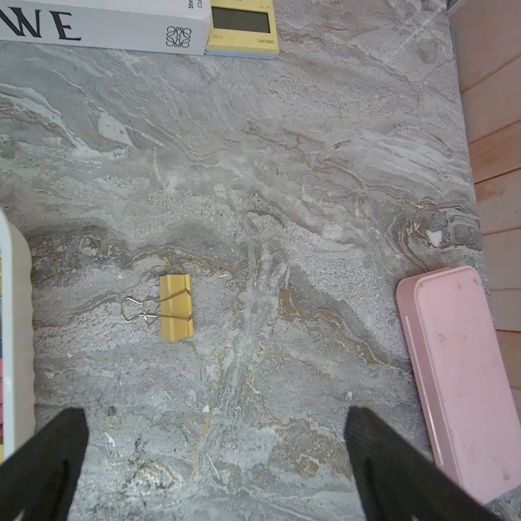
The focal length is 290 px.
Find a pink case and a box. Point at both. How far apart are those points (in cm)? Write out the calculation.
Pink case: at (479, 451), depth: about 27.9 cm
Box: at (161, 26), depth: about 25.6 cm
Offset in the image plane: about 47.2 cm
Depth offset = 27.9 - 25.6 = 2.3 cm
Distance = sqrt(offset in the image plane^2 + depth offset^2) = sqrt(47.2^2 + 2.3^2) = 47.3 cm
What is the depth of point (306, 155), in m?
0.309
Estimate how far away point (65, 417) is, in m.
0.083
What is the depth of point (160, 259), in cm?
26.2
